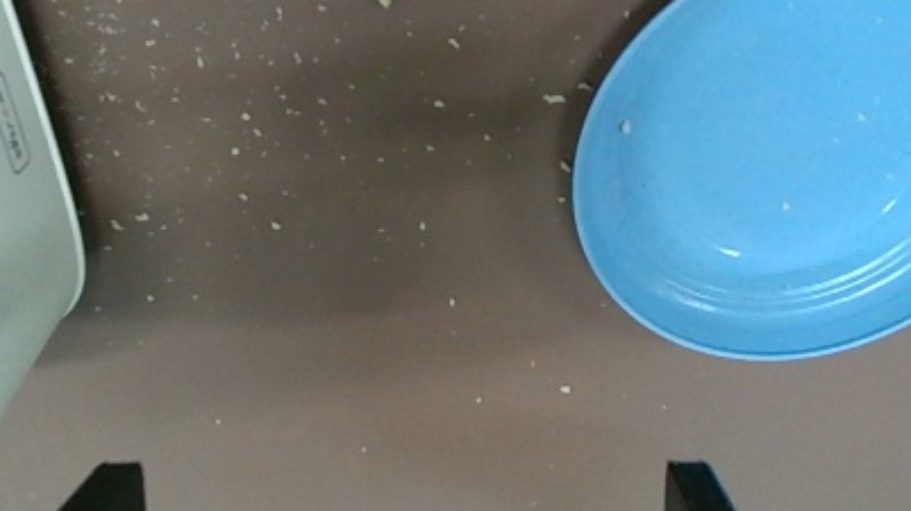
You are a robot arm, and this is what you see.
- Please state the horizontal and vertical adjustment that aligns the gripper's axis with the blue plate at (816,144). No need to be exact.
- 16 cm to the right; 5 cm up
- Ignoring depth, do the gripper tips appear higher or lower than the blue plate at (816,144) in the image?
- Lower
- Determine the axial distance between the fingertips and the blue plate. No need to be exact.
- About 22 cm
